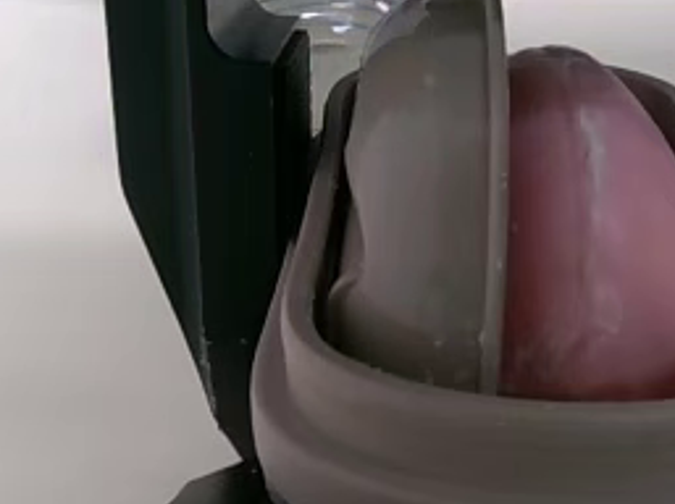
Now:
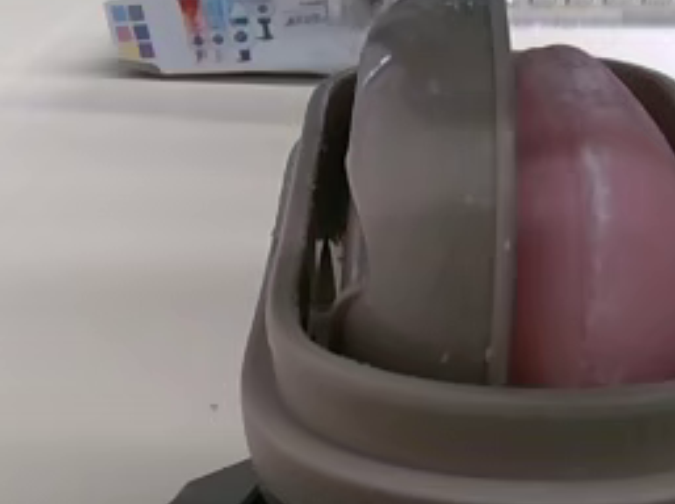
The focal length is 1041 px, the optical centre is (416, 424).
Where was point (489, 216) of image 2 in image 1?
moved
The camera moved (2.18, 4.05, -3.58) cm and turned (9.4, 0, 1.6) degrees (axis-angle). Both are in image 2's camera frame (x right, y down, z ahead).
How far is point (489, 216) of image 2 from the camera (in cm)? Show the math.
Same point in image 1: it moved, so can't triangulate
Depth ≈ 7.0 cm
